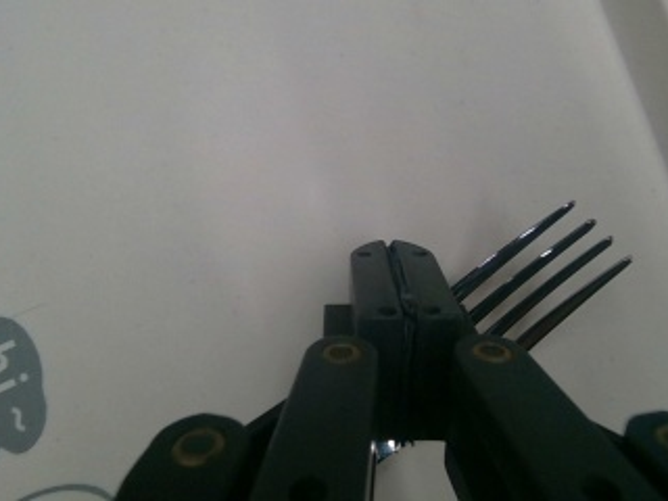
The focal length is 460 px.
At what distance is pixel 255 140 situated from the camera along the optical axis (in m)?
0.118

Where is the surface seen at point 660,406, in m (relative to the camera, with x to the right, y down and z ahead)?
(0.080, 0.038, 0.107)

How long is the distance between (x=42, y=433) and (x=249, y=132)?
89 millimetres

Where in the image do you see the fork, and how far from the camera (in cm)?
(554, 282), 11.1 cm

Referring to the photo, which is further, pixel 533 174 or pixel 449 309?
pixel 533 174

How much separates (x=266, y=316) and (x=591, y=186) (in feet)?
0.292

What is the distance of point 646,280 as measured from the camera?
4.36 inches

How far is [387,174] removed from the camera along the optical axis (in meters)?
0.116

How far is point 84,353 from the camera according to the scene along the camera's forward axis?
112mm

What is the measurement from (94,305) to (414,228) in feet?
0.268

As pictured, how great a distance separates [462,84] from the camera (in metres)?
0.119

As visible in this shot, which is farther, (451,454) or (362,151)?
(362,151)

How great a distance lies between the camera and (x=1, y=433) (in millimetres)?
110

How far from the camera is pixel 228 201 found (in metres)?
0.116

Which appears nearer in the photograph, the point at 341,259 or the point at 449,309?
the point at 449,309

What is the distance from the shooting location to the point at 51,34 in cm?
12.3

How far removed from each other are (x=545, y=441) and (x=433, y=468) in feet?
0.183

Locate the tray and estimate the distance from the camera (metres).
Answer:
[165,126], 0.119 metres

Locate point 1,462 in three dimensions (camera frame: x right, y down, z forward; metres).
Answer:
(-0.079, 0.050, 0.109)
